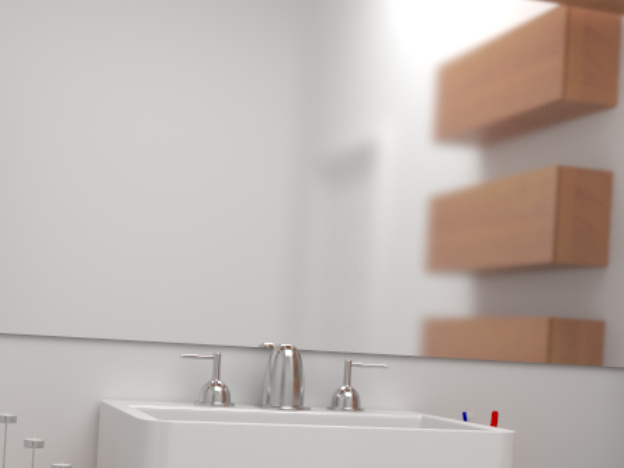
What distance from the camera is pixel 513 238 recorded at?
2728 mm

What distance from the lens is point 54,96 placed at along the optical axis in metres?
2.47

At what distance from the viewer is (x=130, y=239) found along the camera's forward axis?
2493mm

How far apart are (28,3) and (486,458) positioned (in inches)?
48.2

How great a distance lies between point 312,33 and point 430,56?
26 cm

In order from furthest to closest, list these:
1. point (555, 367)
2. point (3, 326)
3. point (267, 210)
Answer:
point (555, 367) → point (267, 210) → point (3, 326)

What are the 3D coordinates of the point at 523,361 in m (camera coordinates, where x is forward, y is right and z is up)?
(2.72, 0.47, -0.28)

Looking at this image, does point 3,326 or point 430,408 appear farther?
point 430,408

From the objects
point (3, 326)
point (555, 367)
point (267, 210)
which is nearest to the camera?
point (3, 326)

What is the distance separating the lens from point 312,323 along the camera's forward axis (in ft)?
8.48

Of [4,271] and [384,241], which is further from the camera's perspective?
[384,241]

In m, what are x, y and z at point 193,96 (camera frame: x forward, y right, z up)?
(2.55, -0.23, 0.27)

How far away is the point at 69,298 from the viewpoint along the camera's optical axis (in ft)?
8.04

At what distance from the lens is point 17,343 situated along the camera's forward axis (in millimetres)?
2427

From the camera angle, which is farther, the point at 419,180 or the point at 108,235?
the point at 419,180

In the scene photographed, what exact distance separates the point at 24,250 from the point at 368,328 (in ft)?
2.32

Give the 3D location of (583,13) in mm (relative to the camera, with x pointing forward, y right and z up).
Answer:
(2814, 613, 496)

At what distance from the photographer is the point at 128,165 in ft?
8.20

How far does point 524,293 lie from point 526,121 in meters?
0.38

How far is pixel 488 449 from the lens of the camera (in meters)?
2.10

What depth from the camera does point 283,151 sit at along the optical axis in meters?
2.59

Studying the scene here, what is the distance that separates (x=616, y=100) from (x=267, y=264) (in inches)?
35.5

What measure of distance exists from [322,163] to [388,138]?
16 centimetres
